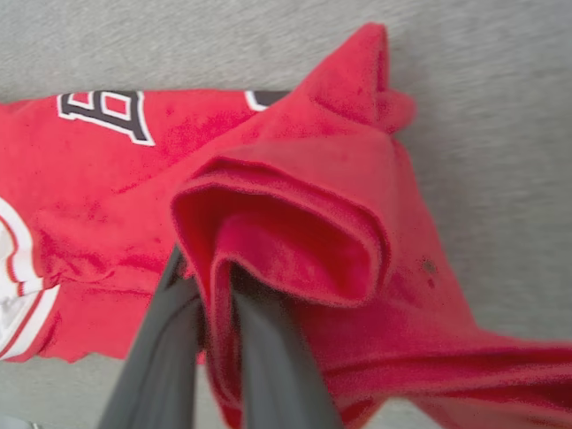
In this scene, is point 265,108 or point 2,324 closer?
point 265,108

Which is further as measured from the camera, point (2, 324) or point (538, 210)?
point (2, 324)

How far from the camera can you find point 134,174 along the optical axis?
0.209 m

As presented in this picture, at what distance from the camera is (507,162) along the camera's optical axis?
6.05 inches

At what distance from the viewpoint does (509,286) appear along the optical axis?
15.9 centimetres

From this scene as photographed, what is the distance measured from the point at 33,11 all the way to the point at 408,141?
24.1 centimetres

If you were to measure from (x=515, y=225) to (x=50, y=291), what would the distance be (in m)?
0.231

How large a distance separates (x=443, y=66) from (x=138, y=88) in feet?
0.457

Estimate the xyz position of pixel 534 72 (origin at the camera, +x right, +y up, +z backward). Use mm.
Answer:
(78, 45, -148)

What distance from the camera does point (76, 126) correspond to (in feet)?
0.715

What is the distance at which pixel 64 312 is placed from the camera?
0.788 ft

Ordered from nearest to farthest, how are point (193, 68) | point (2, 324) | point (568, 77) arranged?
point (568, 77)
point (193, 68)
point (2, 324)

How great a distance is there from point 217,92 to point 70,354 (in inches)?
7.18

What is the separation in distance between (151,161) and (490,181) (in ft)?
0.464

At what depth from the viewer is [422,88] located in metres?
0.160

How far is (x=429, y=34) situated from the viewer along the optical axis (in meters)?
0.158

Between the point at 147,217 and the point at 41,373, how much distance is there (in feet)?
0.532

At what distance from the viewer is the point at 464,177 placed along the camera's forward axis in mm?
159

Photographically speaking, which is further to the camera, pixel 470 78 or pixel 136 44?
pixel 136 44

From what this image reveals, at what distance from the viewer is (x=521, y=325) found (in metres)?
0.159

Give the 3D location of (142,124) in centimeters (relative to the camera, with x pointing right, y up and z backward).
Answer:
(-6.9, 4.4, -20.1)

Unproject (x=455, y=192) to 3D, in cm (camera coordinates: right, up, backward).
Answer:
(5.7, 0.8, -16.0)

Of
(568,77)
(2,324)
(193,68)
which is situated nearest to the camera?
(568,77)
